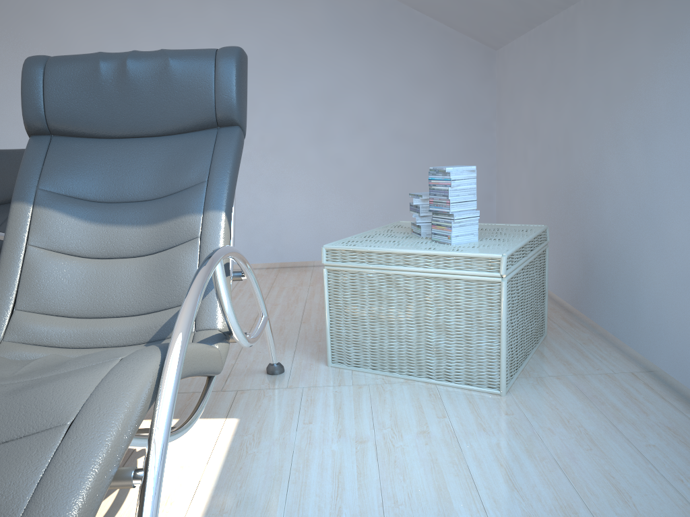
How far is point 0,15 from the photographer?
13.7 feet

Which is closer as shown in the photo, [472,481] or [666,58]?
[472,481]

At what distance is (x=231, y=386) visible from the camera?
2.31m

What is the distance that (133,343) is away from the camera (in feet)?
5.43

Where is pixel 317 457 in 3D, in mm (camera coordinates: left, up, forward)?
(80, -587, 1762)

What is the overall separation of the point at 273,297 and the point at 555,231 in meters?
1.68

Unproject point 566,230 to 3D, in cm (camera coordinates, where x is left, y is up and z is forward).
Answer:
(-114, 14, 307)

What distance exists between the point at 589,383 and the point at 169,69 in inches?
72.8

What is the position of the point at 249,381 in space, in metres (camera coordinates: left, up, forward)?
(0.38, -0.49, 2.36)

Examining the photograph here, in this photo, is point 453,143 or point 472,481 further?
point 453,143

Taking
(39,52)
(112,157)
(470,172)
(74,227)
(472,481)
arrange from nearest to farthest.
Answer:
(472,481) < (74,227) < (112,157) < (470,172) < (39,52)

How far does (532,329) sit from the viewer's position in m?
2.49

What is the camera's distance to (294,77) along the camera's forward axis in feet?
14.0

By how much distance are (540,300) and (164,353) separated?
1.92 metres

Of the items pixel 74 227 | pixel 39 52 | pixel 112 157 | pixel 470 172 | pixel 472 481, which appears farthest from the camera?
pixel 39 52

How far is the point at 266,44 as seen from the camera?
13.9ft

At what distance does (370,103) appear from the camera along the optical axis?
4318mm

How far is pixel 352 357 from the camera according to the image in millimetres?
2416

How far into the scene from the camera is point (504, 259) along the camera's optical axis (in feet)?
6.64

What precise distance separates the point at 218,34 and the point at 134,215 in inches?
110

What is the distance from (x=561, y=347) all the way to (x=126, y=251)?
1813mm

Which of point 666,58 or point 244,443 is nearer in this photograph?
point 244,443

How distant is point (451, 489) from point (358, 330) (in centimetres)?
91
